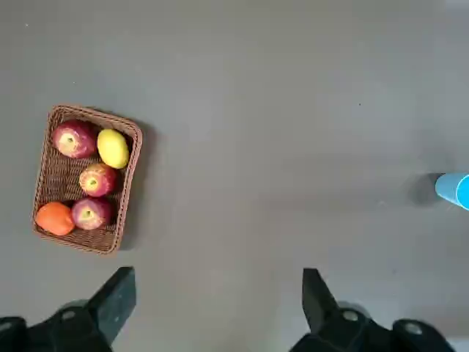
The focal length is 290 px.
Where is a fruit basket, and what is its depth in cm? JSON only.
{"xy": [57, 185], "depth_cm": 61.7}
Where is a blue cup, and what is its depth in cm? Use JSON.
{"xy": [451, 186], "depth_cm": 57.5}
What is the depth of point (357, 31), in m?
0.581
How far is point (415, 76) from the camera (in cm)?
59.5
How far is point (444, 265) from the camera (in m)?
0.662
